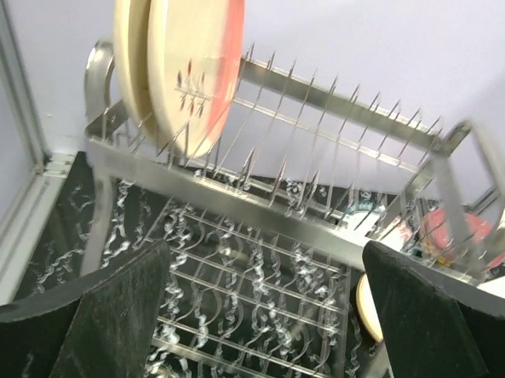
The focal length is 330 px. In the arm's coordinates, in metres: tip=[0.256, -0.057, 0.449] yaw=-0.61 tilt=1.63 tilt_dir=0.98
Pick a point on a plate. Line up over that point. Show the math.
Plate: pixel (196, 31)
Going straight down, the gripper lands: below the picture
Error right in the picture ≈ -0.070 m
Error up in the picture ≈ 0.219 m
Picture right, in the arm's axes = (cos(yaw), sin(yaw)) = (cos(-0.61), sin(-0.61)) = (0.820, -0.573)
Picture up, in the arm's axes = (-sin(yaw), cos(yaw)) = (0.573, 0.820)
Move = error right × picture right + error up × picture up = -0.070 × (0.820, -0.573) + 0.219 × (0.573, 0.820) = (0.068, 0.220) m
Target = tip + move = (0.256, -0.057) + (0.068, 0.220) = (0.324, 0.163) m
Length of the move = √(0.068² + 0.220²) = 0.230 m
Already lined up (within 0.02 m)? 0.230 ≥ 0.02, so no
